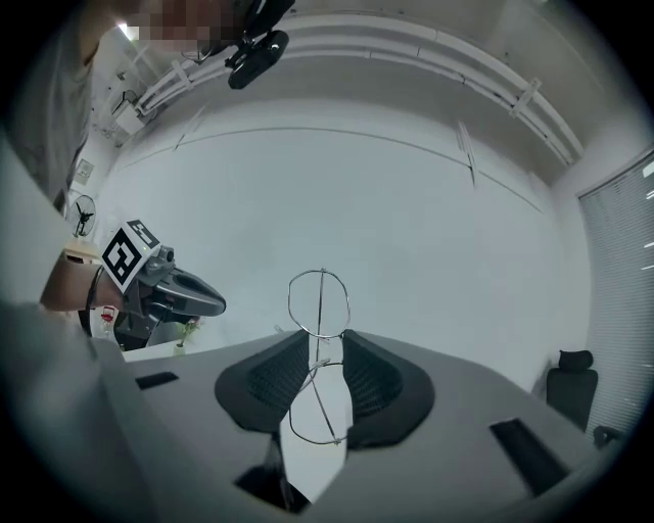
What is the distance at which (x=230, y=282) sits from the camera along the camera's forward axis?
2.148 ft

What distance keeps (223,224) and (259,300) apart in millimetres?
443

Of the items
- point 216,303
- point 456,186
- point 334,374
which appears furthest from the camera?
point 456,186

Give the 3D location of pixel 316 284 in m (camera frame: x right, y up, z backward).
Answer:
(-0.049, -0.107, -0.627)

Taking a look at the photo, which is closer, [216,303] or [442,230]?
[216,303]

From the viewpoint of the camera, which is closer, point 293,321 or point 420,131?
point 293,321

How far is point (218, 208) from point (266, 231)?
353 millimetres

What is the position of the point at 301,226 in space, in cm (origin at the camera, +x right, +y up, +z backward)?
(-11.6, 14.3, -66.9)

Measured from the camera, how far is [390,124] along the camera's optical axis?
73.7 centimetres

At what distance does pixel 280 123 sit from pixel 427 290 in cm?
127.2

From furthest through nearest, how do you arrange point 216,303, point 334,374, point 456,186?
1. point 456,186
2. point 334,374
3. point 216,303

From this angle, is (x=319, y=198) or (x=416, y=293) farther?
(x=319, y=198)

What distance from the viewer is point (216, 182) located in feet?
2.47

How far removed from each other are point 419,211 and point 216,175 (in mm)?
1162

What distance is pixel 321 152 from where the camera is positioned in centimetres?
72.5

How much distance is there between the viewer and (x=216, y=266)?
67.3 centimetres

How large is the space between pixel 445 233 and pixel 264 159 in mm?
1012

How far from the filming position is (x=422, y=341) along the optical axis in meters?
0.55

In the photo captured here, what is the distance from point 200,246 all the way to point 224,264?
207 mm

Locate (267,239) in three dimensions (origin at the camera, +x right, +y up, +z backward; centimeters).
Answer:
(-27.7, 8.6, -67.2)

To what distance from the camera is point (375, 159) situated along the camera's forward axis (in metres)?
0.70

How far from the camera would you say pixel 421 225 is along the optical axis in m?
0.63

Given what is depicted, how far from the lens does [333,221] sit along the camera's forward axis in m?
0.66
